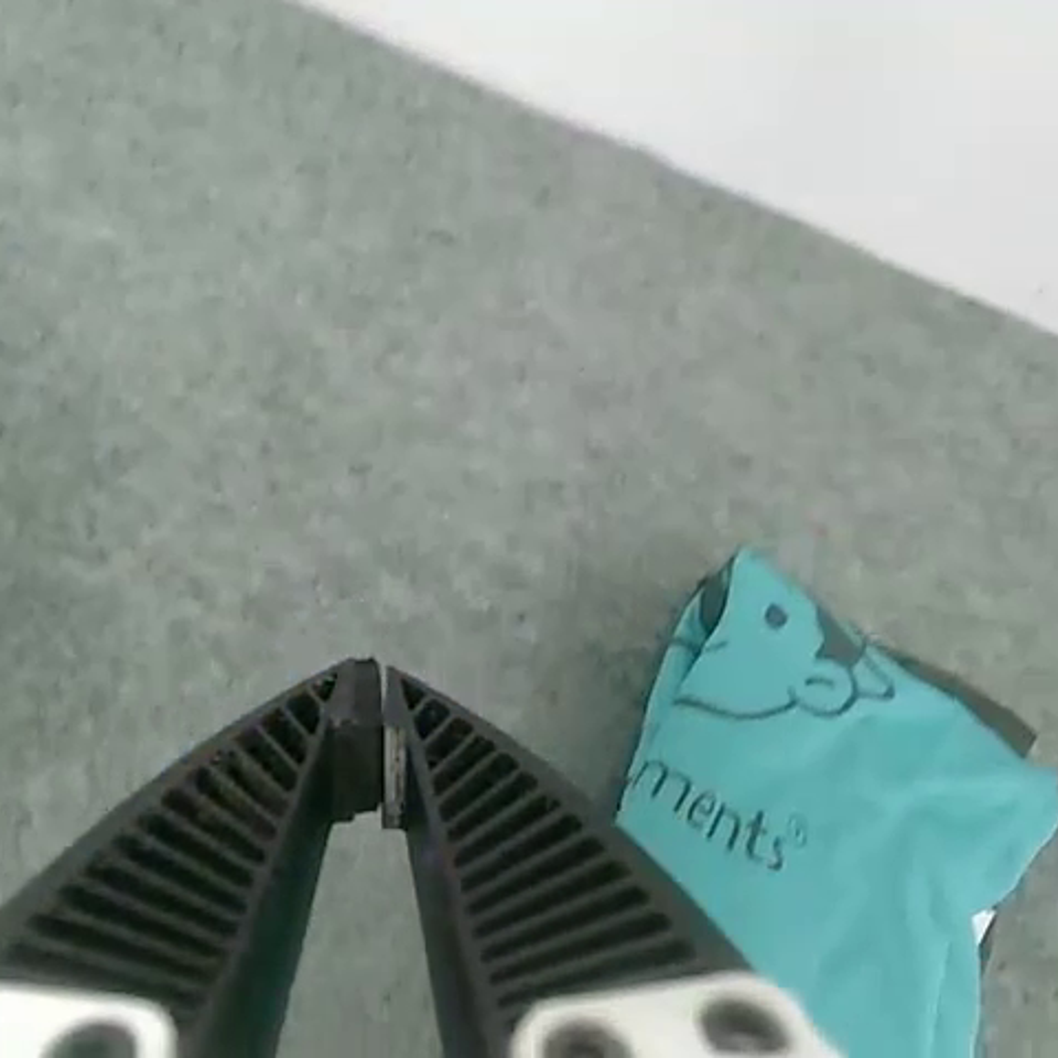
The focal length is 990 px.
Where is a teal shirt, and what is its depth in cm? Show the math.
Position in the image: (825, 799)
Endpoints: (652, 694), (969, 928)
Apparent size = √((969 − 652)² + (928 − 694)²) = 394 px
True size ≈ 13.3 cm
Distance = focal length × true size ÷ apparent size = 990 × 13.3 ÷ 394 = 33.4 cm
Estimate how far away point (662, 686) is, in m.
0.371
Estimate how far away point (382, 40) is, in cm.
47.0
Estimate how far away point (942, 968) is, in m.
0.339
